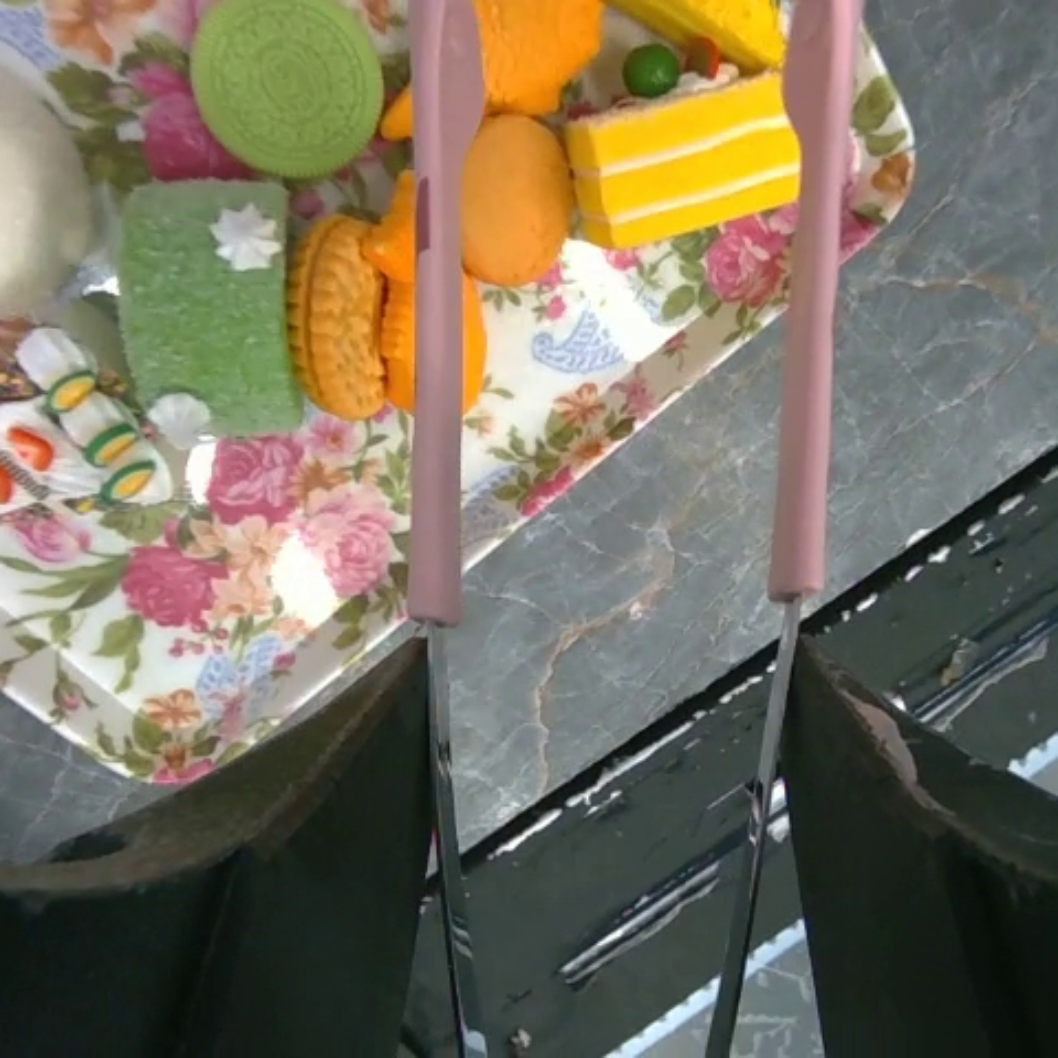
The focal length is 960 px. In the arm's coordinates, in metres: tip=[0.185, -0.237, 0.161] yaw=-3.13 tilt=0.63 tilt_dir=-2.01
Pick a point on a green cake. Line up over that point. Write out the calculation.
Green cake: pixel (210, 311)
Where the gripper would land: (459, 447)
Gap right in the picture: about -0.058 m
Gap up in the picture: about 0.046 m
Picture right, in the arm's axes = (cos(yaw), sin(yaw)) = (cos(-3.13), sin(-3.13)) = (-1.000, -0.012)
Picture up, in the arm's axes = (-sin(yaw), cos(yaw)) = (0.012, -1.000)
Move = gap right * picture right + gap up * picture up = -0.058 * (-1.000, -0.012) + 0.046 * (0.012, -1.000) = (0.059, -0.045) m
Target = tip + move = (0.185, -0.237) + (0.059, -0.045) = (0.244, -0.282) m
Length of the move = sqrt(0.059^2 + (-0.045)^2) = 0.074 m
Lined up before the move (within 0.02 m)? 0.074 >= 0.02, so no
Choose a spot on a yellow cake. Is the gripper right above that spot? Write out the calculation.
Yellow cake: pixel (691, 159)
Where the gripper would land: (459, 447)
Gap right in the picture: about 0.059 m
Gap up in the picture: about 0.078 m
Picture right, in the arm's axes = (cos(yaw), sin(yaw)) = (cos(-3.13), sin(-3.13)) = (-1.000, -0.012)
Picture up, in the arm's axes = (-sin(yaw), cos(yaw)) = (0.012, -1.000)
Move = gap right * picture right + gap up * picture up = 0.059 * (-1.000, -0.012) + 0.078 * (0.012, -1.000) = (-0.058, -0.079) m
Target = tip + move = (0.185, -0.237) + (-0.058, -0.079) = (0.127, -0.316) m
Length of the move = sqrt((-0.058)^2 + (-0.079)^2) = 0.098 m
Lined up (within 0.02 m)? 0.098 >= 0.02, so no
